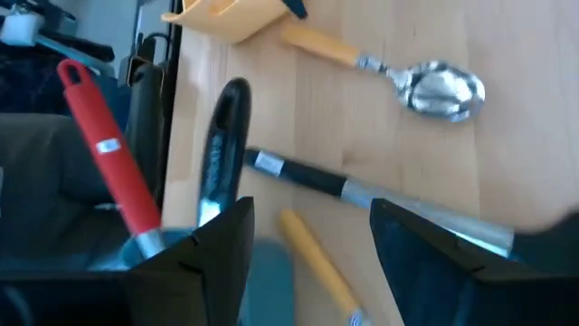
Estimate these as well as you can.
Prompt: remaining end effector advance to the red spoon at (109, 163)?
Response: Approx. 0.098 metres.

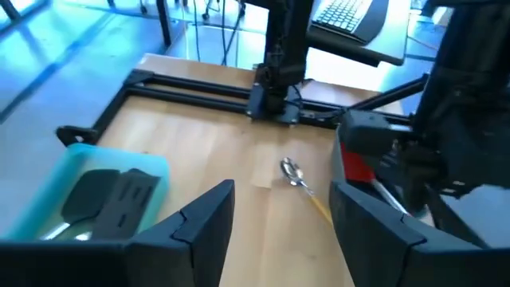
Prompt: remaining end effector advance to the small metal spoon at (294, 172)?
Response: Approx. 0.393 metres.

